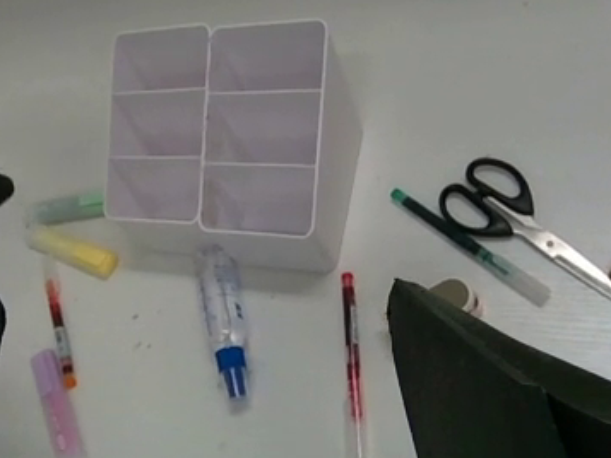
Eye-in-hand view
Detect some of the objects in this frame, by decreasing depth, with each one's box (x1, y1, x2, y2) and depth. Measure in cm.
green marker: [27, 191, 104, 226]; 66.9 cm
red pen: [43, 256, 77, 390]; 66.5 cm
yellow highlighter: [26, 226, 118, 280]; 62.6 cm
white compartment organizer: [106, 21, 361, 272]; 57.4 cm
blue glue bottle: [195, 246, 248, 408]; 54.2 cm
green marker: [390, 188, 551, 306]; 46.6 cm

